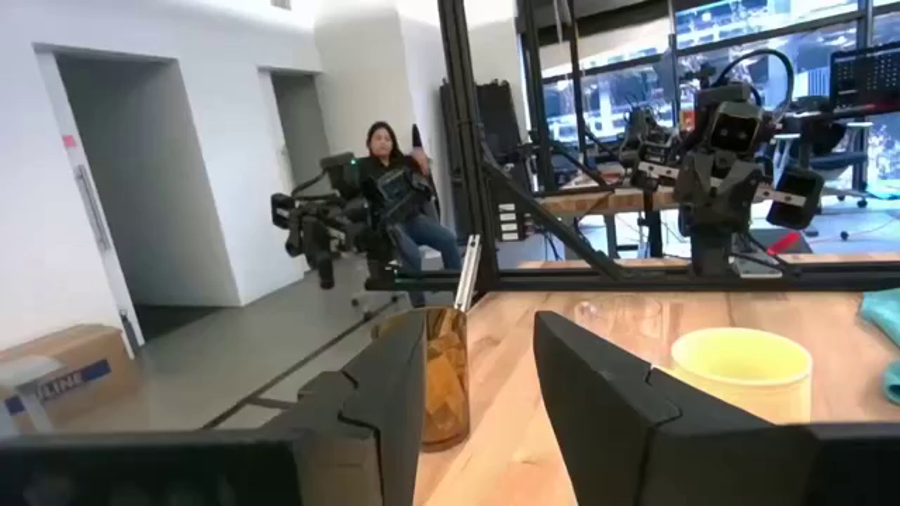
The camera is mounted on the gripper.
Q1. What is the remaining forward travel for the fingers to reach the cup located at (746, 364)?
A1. In the pointing direction, the distance still to close between the jaws and the cup located at (746, 364) is 8.1 inches.

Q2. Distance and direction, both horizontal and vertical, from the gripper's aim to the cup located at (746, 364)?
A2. To face the cup located at (746, 364) head-on, the hand should translate 8.7 inches right and 5.9 inches down.

